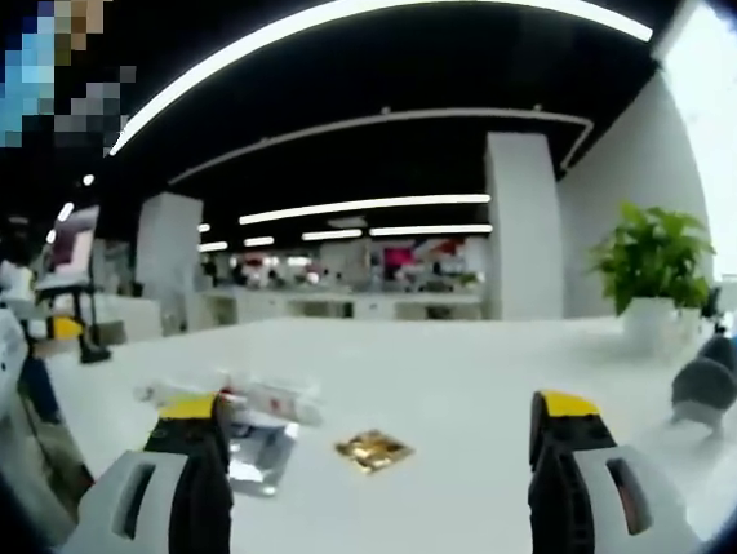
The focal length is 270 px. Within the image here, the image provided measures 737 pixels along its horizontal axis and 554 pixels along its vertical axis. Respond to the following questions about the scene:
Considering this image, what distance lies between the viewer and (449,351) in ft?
2.089

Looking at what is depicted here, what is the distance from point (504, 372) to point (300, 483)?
413 millimetres

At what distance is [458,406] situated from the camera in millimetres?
337

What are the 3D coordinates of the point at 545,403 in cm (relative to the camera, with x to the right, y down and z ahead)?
(6.7, 4.9, 8.1)

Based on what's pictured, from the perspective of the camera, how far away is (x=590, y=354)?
45.2 centimetres

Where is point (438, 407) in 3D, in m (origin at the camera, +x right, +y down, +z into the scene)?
(0.095, 0.182, 0.342)

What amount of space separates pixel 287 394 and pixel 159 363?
0.382 m

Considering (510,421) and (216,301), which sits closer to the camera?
(510,421)

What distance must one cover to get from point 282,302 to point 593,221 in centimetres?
397.0

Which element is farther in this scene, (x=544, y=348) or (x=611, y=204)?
(x=611, y=204)

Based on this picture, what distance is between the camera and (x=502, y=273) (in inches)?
102.83

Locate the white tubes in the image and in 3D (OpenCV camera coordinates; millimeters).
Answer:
(262,400), at (-148, 170, 331)

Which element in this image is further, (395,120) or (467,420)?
(395,120)

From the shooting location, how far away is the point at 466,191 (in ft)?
14.415

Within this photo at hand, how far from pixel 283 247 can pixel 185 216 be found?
82.78 inches

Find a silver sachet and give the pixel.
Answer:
[262, 452]

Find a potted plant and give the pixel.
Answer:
[656, 271]

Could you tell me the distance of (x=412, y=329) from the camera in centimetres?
95.7

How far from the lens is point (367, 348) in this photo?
28.02 inches

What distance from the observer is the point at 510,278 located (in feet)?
8.478

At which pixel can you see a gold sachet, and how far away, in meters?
[372,451], 0.244 meters
